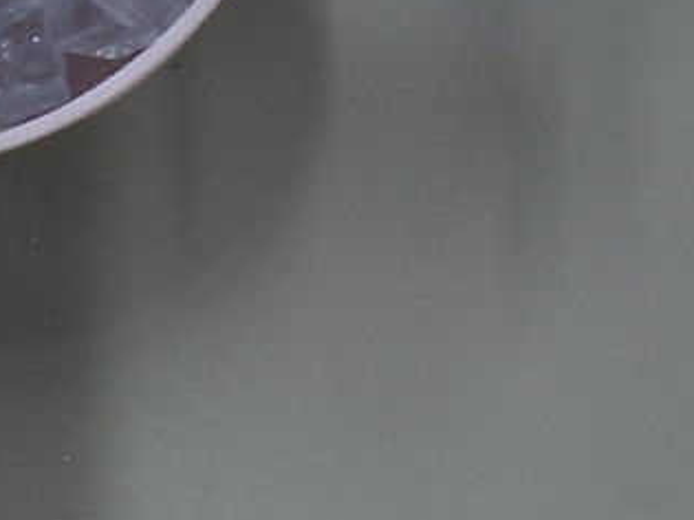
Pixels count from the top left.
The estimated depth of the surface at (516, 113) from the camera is three hundred eighteen millimetres.
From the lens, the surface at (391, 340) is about three hundred fifteen millimetres away.
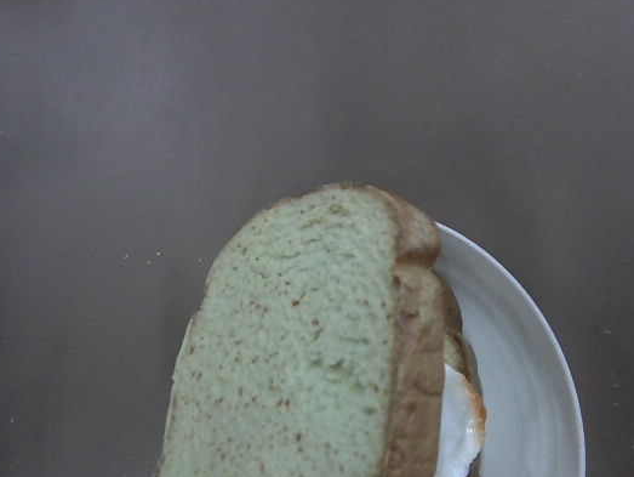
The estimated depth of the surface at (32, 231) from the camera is three hundred ninety-nine millimetres.
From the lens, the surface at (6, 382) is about three hundred eighty-four millimetres away.
